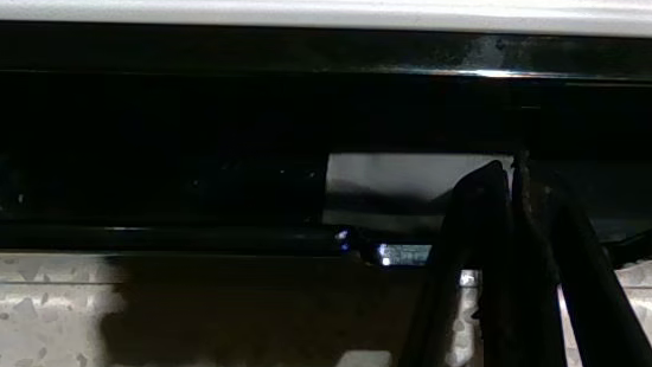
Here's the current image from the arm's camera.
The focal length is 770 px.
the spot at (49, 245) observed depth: 114 millimetres.
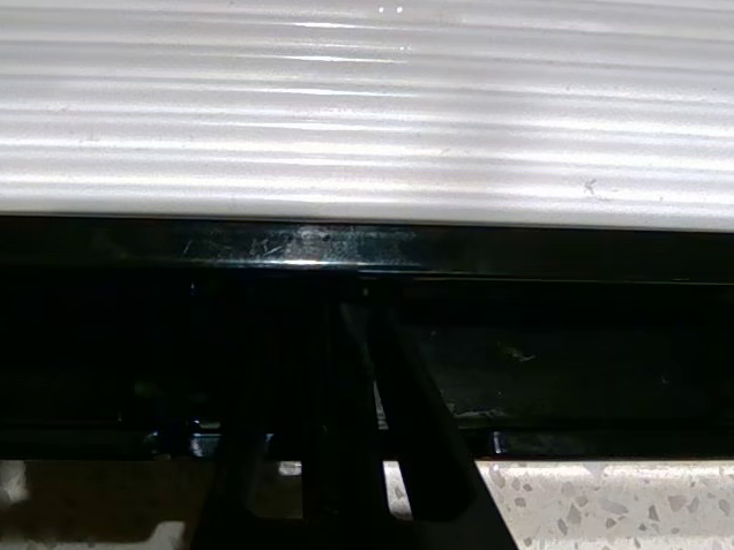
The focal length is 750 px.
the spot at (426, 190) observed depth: 98 millimetres.
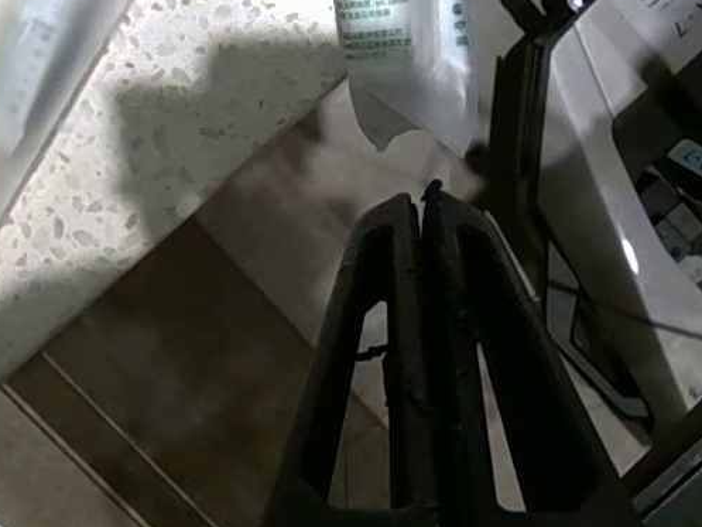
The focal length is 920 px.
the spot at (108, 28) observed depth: 205 millimetres.
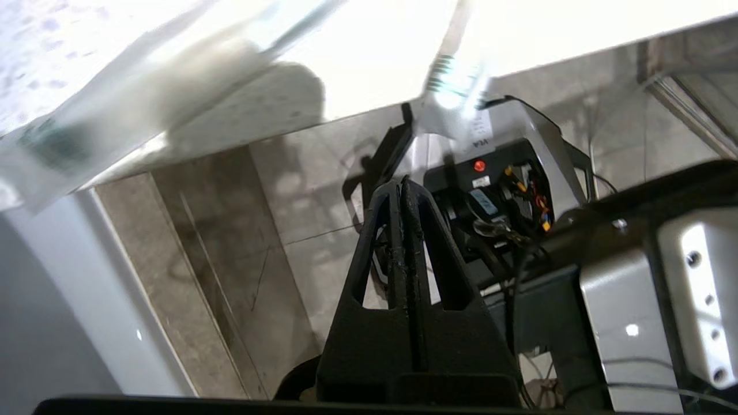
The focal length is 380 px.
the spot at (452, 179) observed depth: 808 millimetres.
